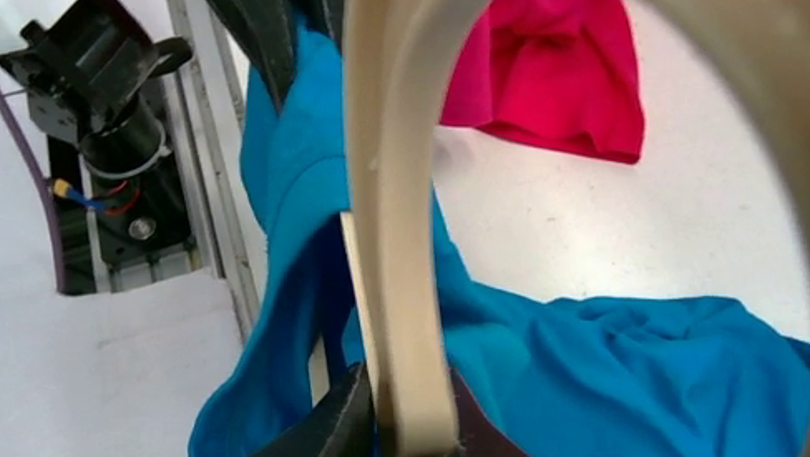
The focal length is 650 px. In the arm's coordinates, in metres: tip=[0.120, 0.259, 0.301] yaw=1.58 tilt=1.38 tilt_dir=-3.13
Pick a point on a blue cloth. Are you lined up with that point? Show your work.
Blue cloth: pixel (633, 396)
Where the gripper would land if lowered vertically: (406, 376)
Gap right in the image: about 0.128 m
Gap up in the image: about 0.088 m, after correcting for the viewing angle (in raw pixels, the point is below the landing spot)
Image right, in the arm's axes = (cos(yaw), sin(yaw)) = (cos(1.58), sin(1.58)) = (-0.009, 1.000)
Image up, in the arm's axes = (-sin(yaw), cos(yaw)) = (-1.000, -0.009)
Move = gap right * image right + gap up * image up = 0.128 * (-0.009, 1.000) + 0.088 * (-1.000, -0.009) = (-0.089, 0.127) m
Target = tip + move = (0.120, 0.259) + (-0.089, 0.127) = (0.031, 0.386) m
Length of the move = sqrt((-0.089)^2 + 0.127^2) = 0.155 m
Lined up (within 0.02 m)? 0.155 >= 0.02, so no
